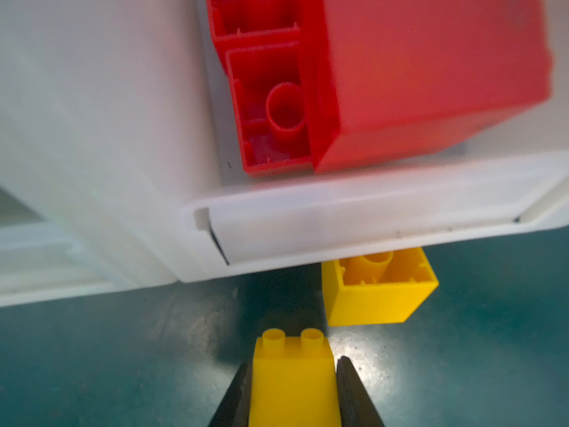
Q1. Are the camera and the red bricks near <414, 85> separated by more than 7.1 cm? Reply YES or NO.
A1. NO

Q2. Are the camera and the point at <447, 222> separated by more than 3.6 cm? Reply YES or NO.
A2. YES

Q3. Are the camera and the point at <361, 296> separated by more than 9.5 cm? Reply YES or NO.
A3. NO

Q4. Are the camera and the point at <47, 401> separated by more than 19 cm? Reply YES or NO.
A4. NO

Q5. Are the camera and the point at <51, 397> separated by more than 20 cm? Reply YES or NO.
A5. NO

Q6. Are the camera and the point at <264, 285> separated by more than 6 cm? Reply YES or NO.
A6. YES

